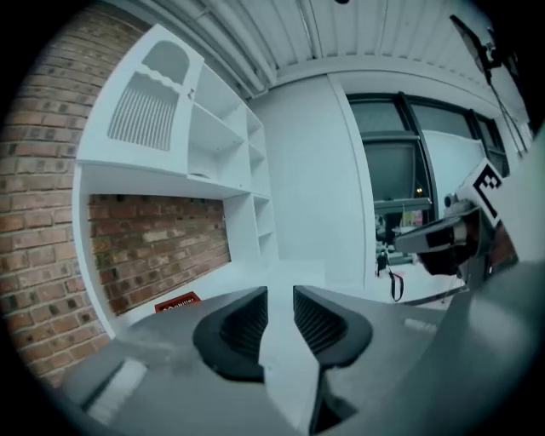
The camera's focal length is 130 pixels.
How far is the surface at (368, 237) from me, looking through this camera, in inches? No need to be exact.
40 in
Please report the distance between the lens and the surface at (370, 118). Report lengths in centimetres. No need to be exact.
110 cm
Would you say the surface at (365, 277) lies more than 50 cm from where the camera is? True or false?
true
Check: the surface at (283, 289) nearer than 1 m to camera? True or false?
true
